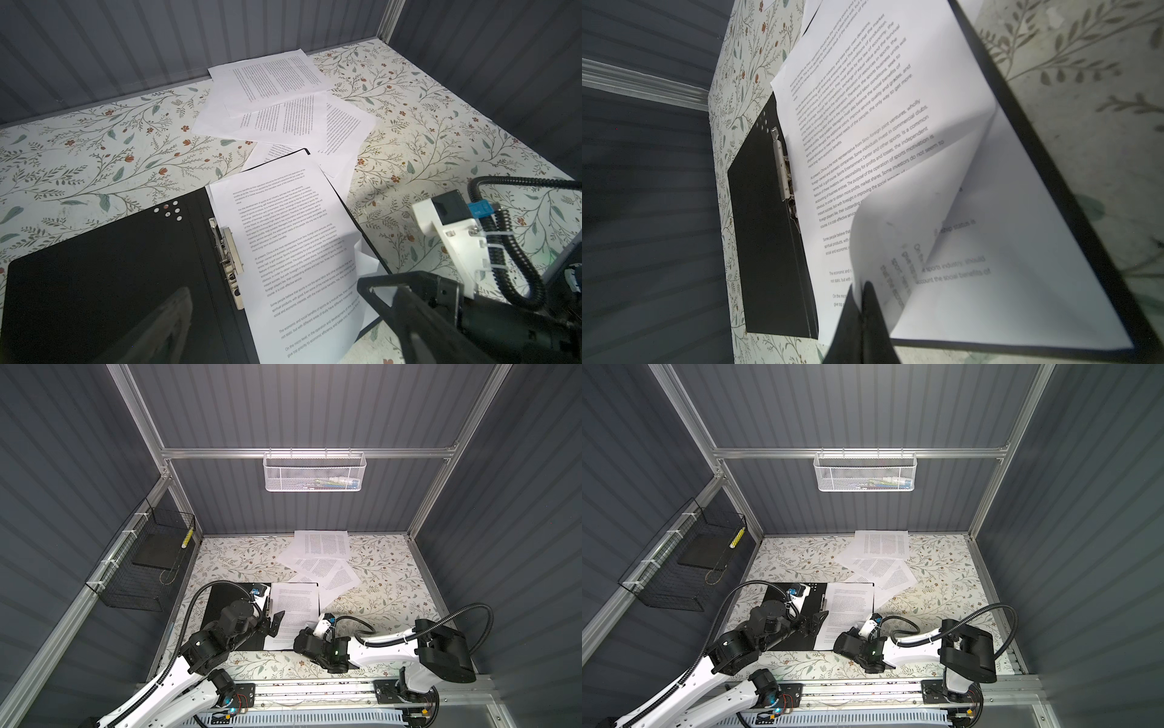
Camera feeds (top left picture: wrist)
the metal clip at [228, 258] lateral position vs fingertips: Left by 0.092 m
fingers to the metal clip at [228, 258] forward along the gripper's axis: 0.167 m
